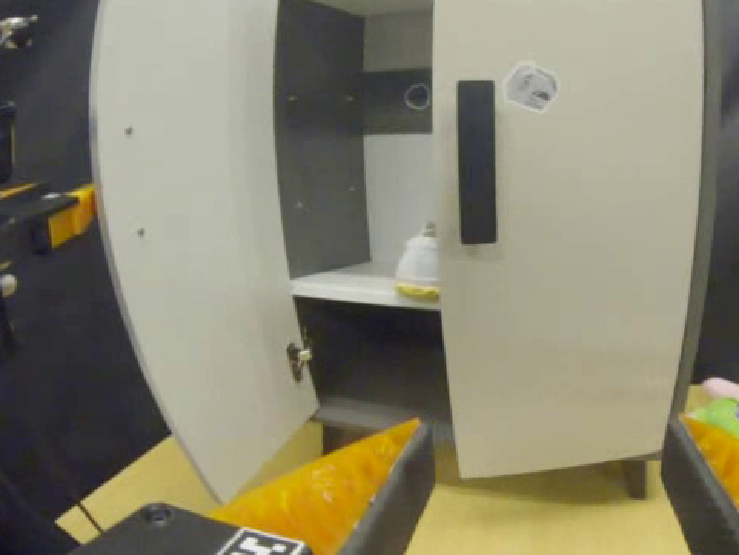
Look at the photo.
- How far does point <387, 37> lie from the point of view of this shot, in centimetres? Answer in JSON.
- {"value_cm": 76.5}
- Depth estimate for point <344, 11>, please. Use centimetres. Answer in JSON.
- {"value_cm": 68.7}
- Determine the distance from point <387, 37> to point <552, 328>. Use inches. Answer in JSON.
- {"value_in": 24.7}
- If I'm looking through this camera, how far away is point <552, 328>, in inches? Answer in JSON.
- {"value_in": 18.4}
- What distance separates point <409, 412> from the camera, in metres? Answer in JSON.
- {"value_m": 0.666}
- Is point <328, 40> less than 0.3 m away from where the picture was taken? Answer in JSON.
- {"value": false}
